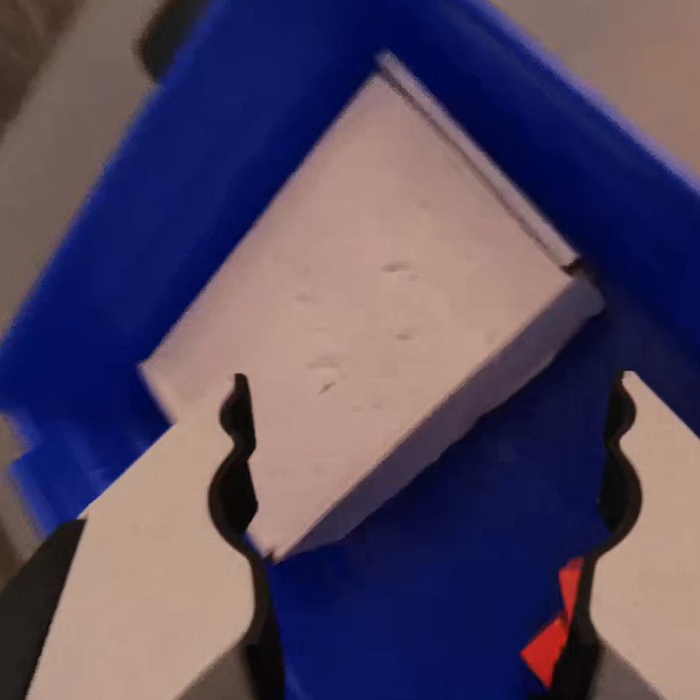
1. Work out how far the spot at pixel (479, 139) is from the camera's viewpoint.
Approx. 23.5 centimetres
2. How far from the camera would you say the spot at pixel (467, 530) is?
Approx. 23.2 centimetres
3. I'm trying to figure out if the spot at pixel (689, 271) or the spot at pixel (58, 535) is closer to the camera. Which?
The spot at pixel (58, 535)
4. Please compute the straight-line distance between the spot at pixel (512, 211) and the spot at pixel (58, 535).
Approx. 15.0 centimetres
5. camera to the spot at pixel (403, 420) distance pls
Approx. 19.6 centimetres
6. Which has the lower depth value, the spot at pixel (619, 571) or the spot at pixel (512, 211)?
The spot at pixel (619, 571)
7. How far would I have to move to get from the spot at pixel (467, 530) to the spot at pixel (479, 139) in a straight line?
Approx. 15.7 centimetres
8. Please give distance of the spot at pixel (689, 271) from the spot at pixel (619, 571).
Approx. 10.3 centimetres
